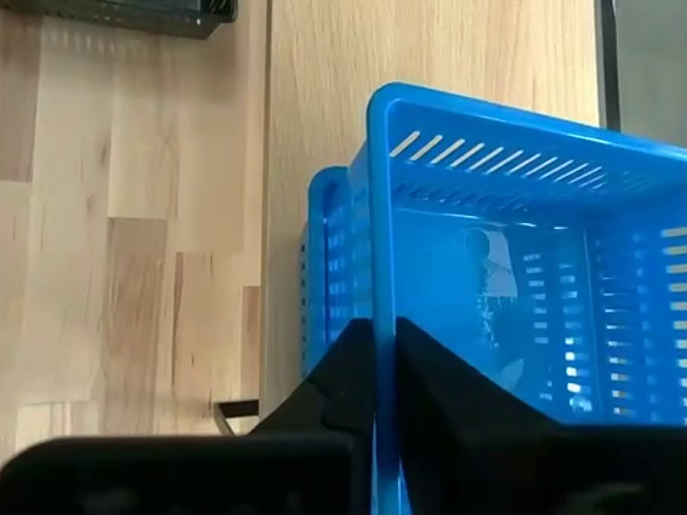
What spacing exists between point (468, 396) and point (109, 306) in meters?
0.289

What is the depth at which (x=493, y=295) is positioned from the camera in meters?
0.190

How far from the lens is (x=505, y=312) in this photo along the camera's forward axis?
7.52 inches

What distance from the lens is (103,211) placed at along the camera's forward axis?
303mm

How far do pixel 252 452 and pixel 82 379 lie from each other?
1.014ft

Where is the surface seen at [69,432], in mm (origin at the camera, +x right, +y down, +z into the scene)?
(-172, 110, 286)

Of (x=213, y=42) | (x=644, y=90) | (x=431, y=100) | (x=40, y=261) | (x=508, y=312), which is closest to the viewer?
(x=431, y=100)

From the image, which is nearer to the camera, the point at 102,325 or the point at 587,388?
the point at 587,388

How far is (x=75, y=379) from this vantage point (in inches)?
11.39

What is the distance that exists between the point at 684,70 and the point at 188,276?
2324 mm

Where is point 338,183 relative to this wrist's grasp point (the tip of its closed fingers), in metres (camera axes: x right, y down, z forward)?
(-0.010, -0.044, 0.050)

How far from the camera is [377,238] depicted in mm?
102

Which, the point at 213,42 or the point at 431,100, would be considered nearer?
the point at 431,100

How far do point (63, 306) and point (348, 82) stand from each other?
8.87 inches

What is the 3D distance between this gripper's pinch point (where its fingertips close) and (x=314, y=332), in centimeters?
5.2

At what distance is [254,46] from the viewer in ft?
1.154

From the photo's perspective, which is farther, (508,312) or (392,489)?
(508,312)

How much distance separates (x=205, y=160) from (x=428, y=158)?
226mm

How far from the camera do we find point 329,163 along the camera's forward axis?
207 mm

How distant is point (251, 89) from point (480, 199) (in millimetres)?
232

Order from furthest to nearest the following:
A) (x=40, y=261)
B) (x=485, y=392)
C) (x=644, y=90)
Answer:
(x=644, y=90), (x=40, y=261), (x=485, y=392)

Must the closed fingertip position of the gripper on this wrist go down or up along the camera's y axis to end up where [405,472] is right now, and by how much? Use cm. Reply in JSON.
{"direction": "down", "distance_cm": 2.0}

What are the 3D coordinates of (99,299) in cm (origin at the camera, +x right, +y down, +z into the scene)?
(-15.9, 2.8, 29.8)

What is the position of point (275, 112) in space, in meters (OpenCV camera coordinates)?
(-0.029, -0.063, 0.200)

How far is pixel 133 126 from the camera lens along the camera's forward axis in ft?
1.029

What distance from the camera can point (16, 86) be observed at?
289 millimetres

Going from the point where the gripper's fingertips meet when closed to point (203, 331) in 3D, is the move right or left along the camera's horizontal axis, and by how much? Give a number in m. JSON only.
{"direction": "left", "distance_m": 0.106}
